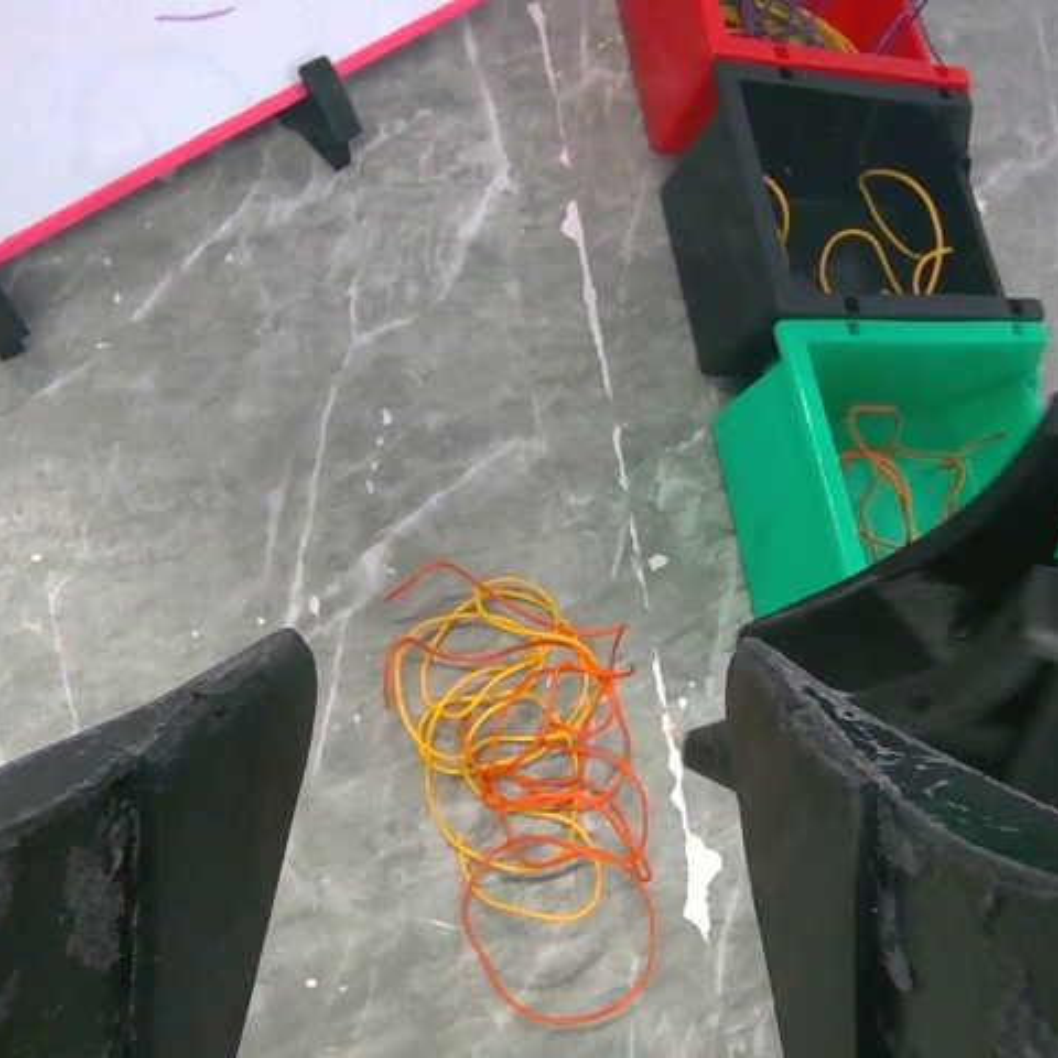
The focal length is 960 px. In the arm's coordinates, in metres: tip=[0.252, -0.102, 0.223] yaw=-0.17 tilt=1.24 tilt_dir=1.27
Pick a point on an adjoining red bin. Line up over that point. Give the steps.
Adjoining red bin: at (686, 45)
Where the gripper would land: (326, 762)
Offset right in the image: about 0.121 m
Offset up in the image: about 0.313 m
Image right, in the arm's axes = (cos(yaw), sin(yaw)) = (cos(-0.17), sin(-0.17)) = (0.986, -0.169)
Image up, in the arm's axes = (-sin(yaw), cos(yaw)) = (0.169, 0.986)
Move = offset right * image right + offset up * image up = 0.121 * (0.986, -0.169) + 0.313 * (0.169, 0.986) = (0.172, 0.288) m
Goal = tip + move = (0.252, -0.102) + (0.172, 0.288) = (0.424, 0.186) m
Length of the move = sqrt(0.172^2 + 0.288^2) = 0.335 m
Lined up already (within 0.02 m)? 0.335 >= 0.02, so no
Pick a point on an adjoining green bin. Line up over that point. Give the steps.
Adjoining green bin: at (953, 373)
Where the gripper would land: (326, 762)
Offset right in the image: about 0.256 m
Offset up in the image: about 0.179 m
Image right, in the arm's axes = (cos(yaw), sin(yaw)) = (cos(-0.17), sin(-0.17)) = (0.986, -0.169)
Image up, in the arm's axes = (-sin(yaw), cos(yaw)) = (0.169, 0.986)
Move = offset right * image right + offset up * image up = 0.256 * (0.986, -0.169) + 0.179 * (0.169, 0.986) = (0.283, 0.133) m
Goal = tip + move = (0.252, -0.102) + (0.283, 0.133) = (0.535, 0.031) m
Length of the move = sqrt(0.283^2 + 0.133^2) = 0.313 m
Lined up already (within 0.02 m)? 0.313 >= 0.02, so no
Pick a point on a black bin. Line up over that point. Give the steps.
Black bin: at (810, 131)
Where the gripper would land: (326, 762)
Offset right in the image: about 0.185 m
Offset up in the image: about 0.287 m
Image right, in the arm's axes = (cos(yaw), sin(yaw)) = (cos(-0.17), sin(-0.17)) = (0.986, -0.169)
Image up, in the arm's axes = (-sin(yaw), cos(yaw)) = (0.169, 0.986)
Move = offset right * image right + offset up * image up = 0.185 * (0.986, -0.169) + 0.287 * (0.169, 0.986) = (0.231, 0.252) m
Goal = tip + move = (0.252, -0.102) + (0.231, 0.252) = (0.483, 0.150) m
Length of the move = sqrt(0.231^2 + 0.252^2) = 0.342 m
Lined up already (within 0.02 m)? 0.342 >= 0.02, so no
